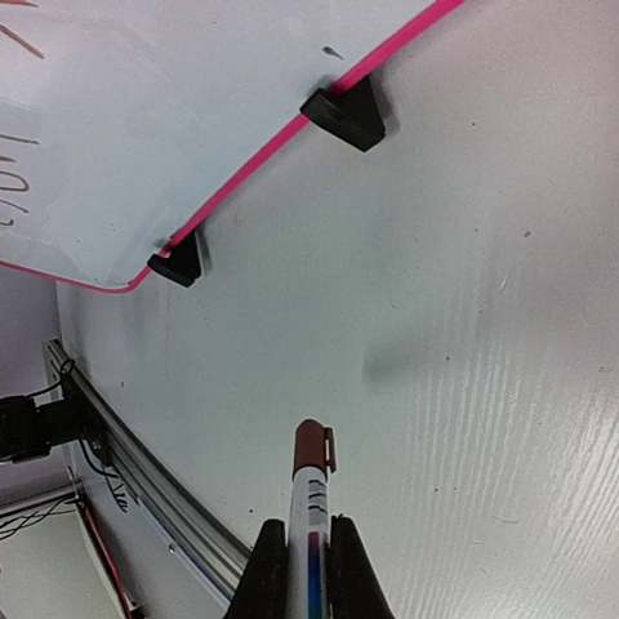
Question: Could you work out how far sideways the hand has to go to line up with the whiteboard at (75, 128) in m?
Answer: 0.10 left

Question: In the eye-in-hand camera, how far vertically is the whiteboard at (75, 128) from the gripper's approach line in m?
Answer: 0.09 up

Question: How far is it from the fingertips to the marker in m?
Answer: 0.03

Question: Would moving the gripper 0.08 metres in its pointing direction leave it still before the whiteboard at (75, 128)?
Answer: yes

